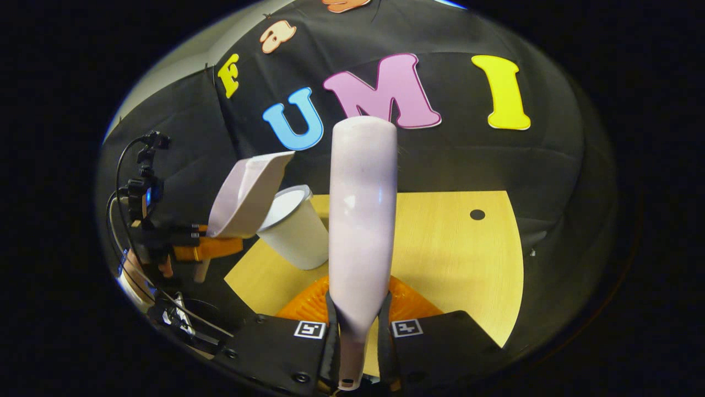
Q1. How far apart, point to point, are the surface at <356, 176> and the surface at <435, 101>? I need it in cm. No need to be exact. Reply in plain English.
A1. Taking depth into account, the surface at <356, 176> and the surface at <435, 101> are 50 cm apart.

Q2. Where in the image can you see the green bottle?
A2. I can't answer that: there isn't a green bottle in the photo.

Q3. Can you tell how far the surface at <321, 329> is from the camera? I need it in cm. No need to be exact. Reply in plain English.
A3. Measured from the camera, the surface at <321, 329> is 6 cm away.

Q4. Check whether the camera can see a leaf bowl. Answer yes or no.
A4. No

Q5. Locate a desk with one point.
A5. <452, 247>

